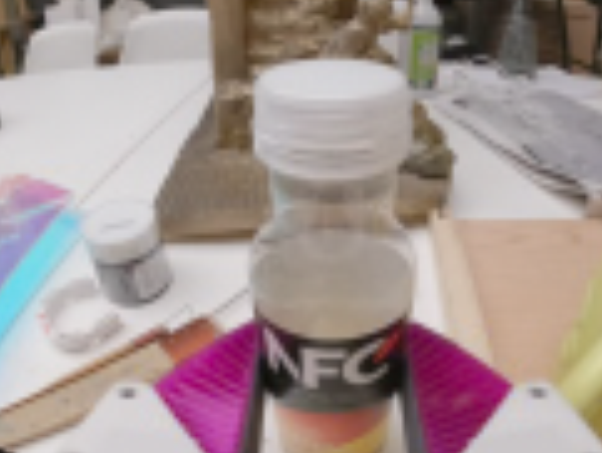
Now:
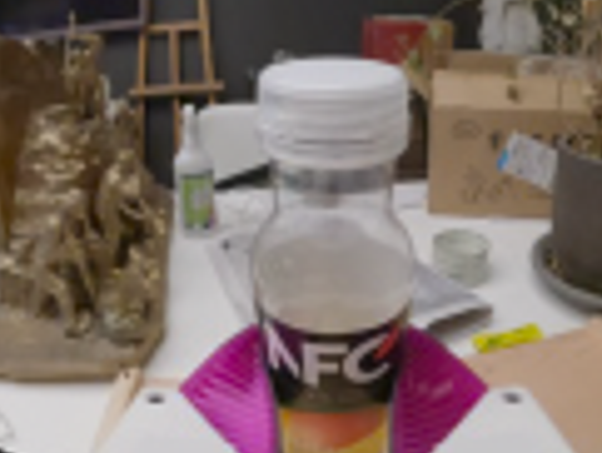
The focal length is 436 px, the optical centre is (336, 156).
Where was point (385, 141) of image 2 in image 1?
moved
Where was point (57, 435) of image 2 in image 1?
hidden
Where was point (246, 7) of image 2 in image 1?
out of view
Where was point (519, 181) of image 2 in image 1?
out of view
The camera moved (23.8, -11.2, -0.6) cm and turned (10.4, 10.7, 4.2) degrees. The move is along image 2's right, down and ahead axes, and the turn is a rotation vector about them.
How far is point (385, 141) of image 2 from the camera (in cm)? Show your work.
Match in image 1: it moved, so can't triangulate
Depth ≈ 9.4 cm
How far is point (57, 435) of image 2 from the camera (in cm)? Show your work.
Match in image 1: hidden, so can't triangulate
Depth ≈ 27.6 cm
